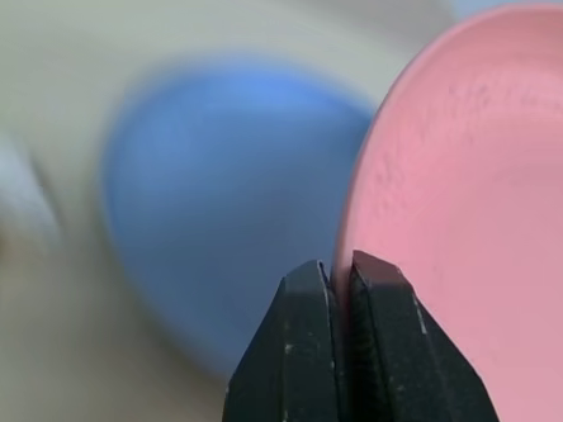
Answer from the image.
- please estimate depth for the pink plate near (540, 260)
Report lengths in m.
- About 0.144m.
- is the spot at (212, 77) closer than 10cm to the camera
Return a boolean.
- False
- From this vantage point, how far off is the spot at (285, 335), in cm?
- 6.9cm or so.
